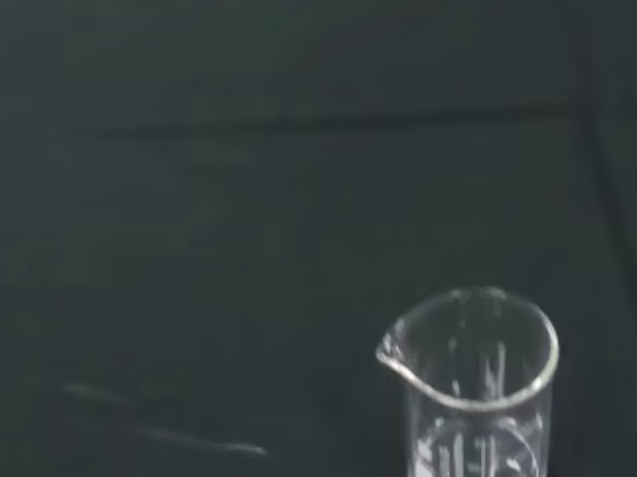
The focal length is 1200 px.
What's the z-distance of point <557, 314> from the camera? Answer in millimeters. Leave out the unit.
641
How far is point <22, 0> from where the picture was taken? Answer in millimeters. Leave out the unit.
918
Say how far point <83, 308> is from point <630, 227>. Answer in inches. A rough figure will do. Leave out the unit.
12
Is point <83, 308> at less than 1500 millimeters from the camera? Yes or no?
Yes
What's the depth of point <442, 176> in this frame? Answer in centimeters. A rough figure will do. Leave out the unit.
73
